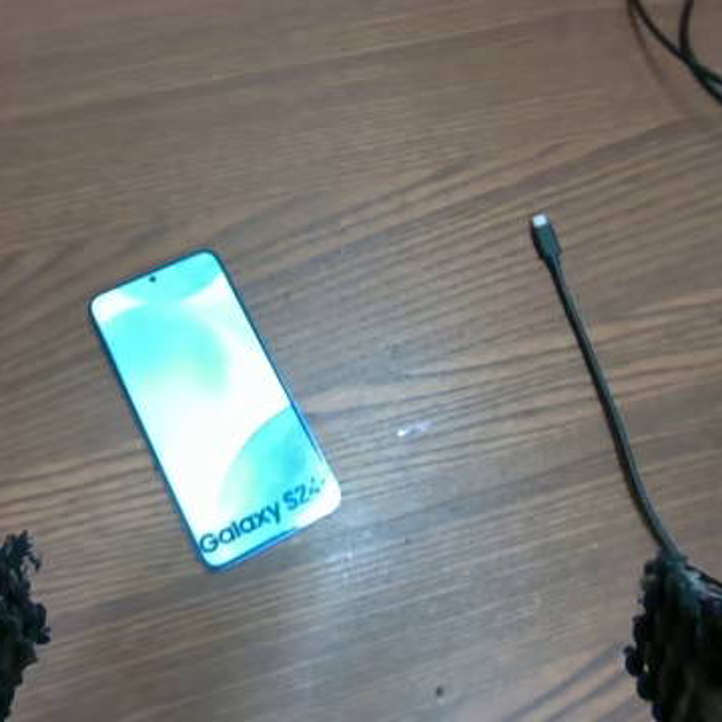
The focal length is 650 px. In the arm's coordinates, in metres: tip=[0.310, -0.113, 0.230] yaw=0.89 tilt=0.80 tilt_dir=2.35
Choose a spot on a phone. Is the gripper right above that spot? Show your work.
Phone: at (249, 480)
Where the gripper would land: (285, 590)
Offset right in the image ≈ -0.020 m
Offset up in the image ≈ 0.051 m
Image right, in the arm's axes = (cos(yaw), sin(yaw)) = (cos(0.89), sin(0.89)) = (0.629, 0.777)
Image up, in the arm's axes = (-sin(yaw), cos(yaw)) = (-0.777, 0.629)
Move = offset right · image right + offset up · image up = -0.020 · (0.629, 0.777) + 0.051 · (-0.777, 0.629) = (-0.052, 0.017) m
Goal = tip + move = (0.310, -0.113) + (-0.052, 0.017) = (0.258, -0.096) m
Length of the move = √((-0.052)² + 0.017²) = 0.055 m
Lined up (within 0.02 m)? 0.055 ≥ 0.02, so no
